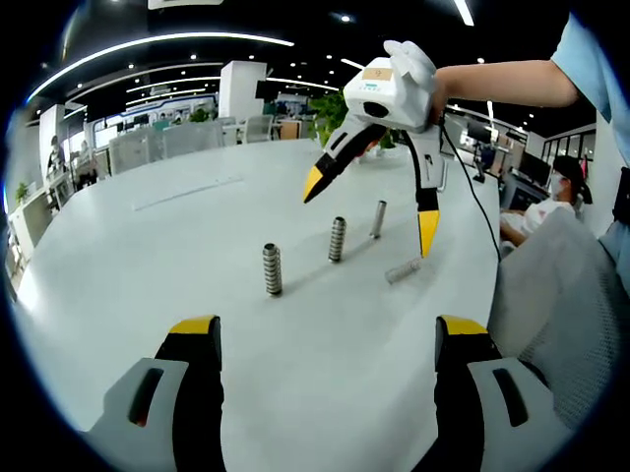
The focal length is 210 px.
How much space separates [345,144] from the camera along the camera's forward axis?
0.717 feet

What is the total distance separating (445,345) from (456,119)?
633.6 cm

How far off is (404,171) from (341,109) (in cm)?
33.1

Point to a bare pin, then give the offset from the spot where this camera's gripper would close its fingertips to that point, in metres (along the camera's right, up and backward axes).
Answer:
(379, 219), offset (0.078, 0.074, -0.178)

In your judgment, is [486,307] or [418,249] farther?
[418,249]

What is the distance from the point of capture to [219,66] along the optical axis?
381.3 centimetres

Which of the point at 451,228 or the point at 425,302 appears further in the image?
the point at 451,228

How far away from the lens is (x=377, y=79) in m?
0.13

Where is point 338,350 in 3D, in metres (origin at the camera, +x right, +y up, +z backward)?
(0.013, -0.102, -0.155)

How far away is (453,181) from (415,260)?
2.286 ft

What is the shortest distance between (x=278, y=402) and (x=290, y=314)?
0.09m

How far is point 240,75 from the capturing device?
12.570 ft

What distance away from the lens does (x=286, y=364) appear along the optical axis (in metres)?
0.14

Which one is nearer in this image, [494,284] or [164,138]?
[494,284]

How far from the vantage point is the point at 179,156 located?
78.5 cm

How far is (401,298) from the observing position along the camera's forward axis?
20.9 centimetres

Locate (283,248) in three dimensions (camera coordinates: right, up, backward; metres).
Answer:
(-0.051, -0.024, -0.272)

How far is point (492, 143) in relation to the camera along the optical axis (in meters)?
3.56
